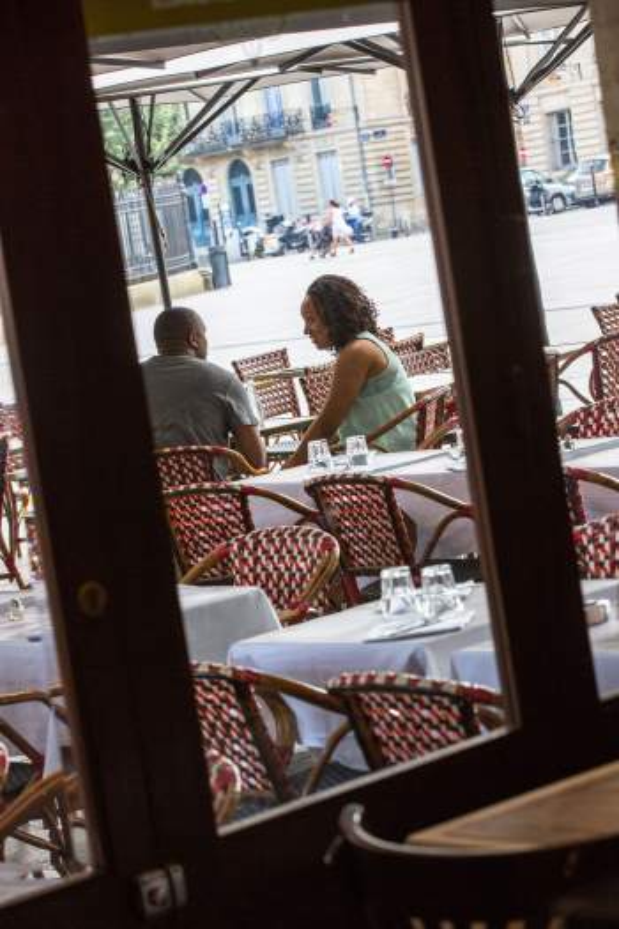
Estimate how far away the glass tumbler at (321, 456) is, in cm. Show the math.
Opposite edges: (320, 439), (319, 471)
True span: about 12.8 cm
Span in pixels = sqrt((320 - 319)^2 + (471 - 439)^2) = 32 px
Focal length: about 3390 px
Depth = focal length * true span / span in pixels = 3390 * 12.8 / 32 = 1356.0 cm
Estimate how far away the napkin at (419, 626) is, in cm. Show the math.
Opposite edges: (366, 635), (472, 619)
True span: about 27.2 cm
Span in pixels = sqrt((472 - 366)^2 + (635 - 619)^2) = 107 px
Depth = focal length * true span / span in pixels = 3390 * 27.2 / 107 = 861.8 cm
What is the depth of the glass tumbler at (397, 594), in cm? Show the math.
Opposite edges: (396, 566), (396, 615)
True span: about 12.9 cm
Span in pixels = 615 - 566 = 49 px
Depth = focal length * true span / span in pixels = 3390 * 12.9 / 49 = 892.5 cm
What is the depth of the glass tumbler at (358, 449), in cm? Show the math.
Opposite edges: (357, 435), (357, 467)
True span: about 12.7 cm
Span in pixels = 467 - 435 = 32 px
Depth = focal length * true span / span in pixels = 3390 * 12.7 / 32 = 1345.4 cm
